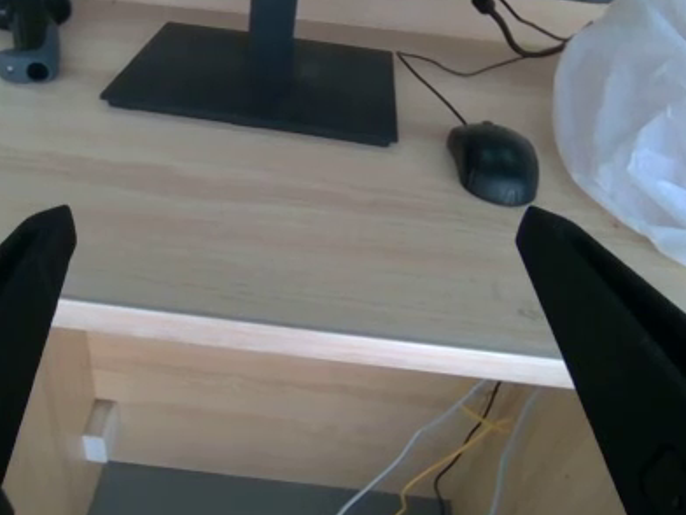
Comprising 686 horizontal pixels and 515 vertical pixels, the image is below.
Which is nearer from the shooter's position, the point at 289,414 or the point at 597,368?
the point at 597,368

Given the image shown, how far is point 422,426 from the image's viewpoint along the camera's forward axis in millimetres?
1065

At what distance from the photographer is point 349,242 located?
335 mm

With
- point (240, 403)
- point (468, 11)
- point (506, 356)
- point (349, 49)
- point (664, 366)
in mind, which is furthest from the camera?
point (240, 403)

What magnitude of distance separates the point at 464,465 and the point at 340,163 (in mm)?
863

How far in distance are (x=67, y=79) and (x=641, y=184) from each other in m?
0.423

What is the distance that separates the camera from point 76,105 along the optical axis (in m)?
0.411

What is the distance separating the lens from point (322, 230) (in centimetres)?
34.0

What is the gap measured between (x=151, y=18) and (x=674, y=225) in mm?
494

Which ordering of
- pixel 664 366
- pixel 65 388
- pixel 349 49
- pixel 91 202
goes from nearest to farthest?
pixel 664 366, pixel 91 202, pixel 349 49, pixel 65 388

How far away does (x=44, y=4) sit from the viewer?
0.473 meters

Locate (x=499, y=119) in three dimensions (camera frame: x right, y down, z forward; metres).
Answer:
(0.130, -0.115, 0.508)

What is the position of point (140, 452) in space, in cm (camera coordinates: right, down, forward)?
(-40.6, 39.5, 112.2)

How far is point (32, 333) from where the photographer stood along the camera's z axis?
10.0cm

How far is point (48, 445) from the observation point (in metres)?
0.829

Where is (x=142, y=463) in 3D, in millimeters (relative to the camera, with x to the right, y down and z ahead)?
(-411, 424, 1146)

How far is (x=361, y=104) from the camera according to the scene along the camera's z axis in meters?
0.466

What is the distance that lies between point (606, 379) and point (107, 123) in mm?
380

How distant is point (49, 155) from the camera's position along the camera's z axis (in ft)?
1.165

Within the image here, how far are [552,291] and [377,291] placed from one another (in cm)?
18.2

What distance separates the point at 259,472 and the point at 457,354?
0.984 m

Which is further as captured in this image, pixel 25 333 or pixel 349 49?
pixel 349 49

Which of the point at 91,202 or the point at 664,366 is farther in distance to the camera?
the point at 91,202
